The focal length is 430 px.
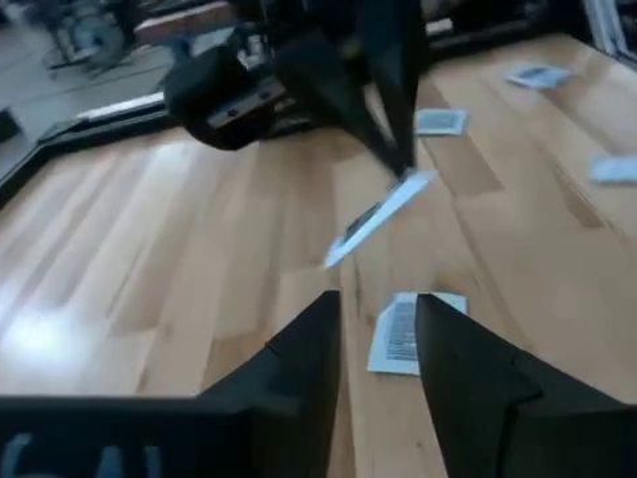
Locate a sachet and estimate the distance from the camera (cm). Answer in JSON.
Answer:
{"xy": [404, 331], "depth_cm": 24.6}

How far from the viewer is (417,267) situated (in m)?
0.285

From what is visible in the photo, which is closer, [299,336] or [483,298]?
[299,336]

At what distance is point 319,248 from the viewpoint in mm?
328

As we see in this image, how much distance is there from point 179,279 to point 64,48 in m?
4.388

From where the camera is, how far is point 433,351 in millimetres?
87

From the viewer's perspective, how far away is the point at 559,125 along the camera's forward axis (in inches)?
14.70

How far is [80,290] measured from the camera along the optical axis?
1.200 ft

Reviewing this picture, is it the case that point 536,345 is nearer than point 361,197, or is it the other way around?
point 536,345

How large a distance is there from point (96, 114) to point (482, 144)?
1.944ft

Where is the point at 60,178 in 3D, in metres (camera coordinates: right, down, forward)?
(-0.333, -0.078, 0.576)

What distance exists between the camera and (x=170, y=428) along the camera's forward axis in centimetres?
3.5

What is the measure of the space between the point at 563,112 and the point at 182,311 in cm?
37.7

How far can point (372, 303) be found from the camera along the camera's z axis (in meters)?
0.271

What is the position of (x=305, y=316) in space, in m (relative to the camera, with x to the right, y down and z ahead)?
(-0.002, 0.016, 0.089)

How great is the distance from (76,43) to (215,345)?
441.0 centimetres

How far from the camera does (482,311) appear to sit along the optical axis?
0.244 meters
